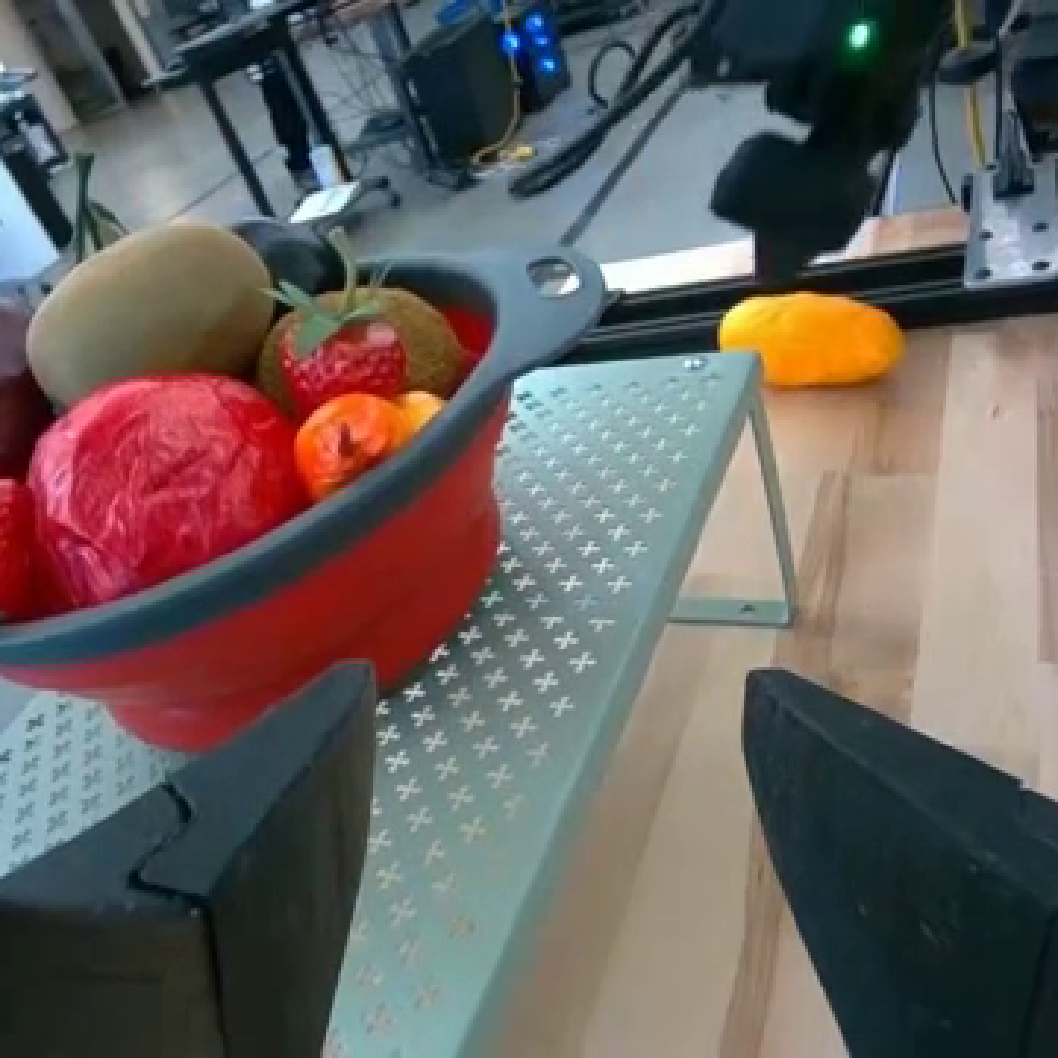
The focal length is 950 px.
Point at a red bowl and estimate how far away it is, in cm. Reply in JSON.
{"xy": [407, 559], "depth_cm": 24.1}
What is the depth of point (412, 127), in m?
4.095
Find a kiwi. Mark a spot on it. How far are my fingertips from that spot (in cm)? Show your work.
Where the fingertips would meet: pixel (563, 703), depth ≈ 11.0 cm
Kiwi: pixel (154, 310), depth ≈ 25.0 cm
Ahead = object depth − fingertip depth = 25.0 − 11.0 = 14.0 cm
Right of the fingertips ≈ -9.5 cm
Down from the fingertips ≈ -7.9 cm
Total distance = √(ahead² + right² + down²) = √(14.0² + (-9.5)² + (-7.9)²) = 18.7 cm
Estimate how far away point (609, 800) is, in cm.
38.6
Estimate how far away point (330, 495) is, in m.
0.221
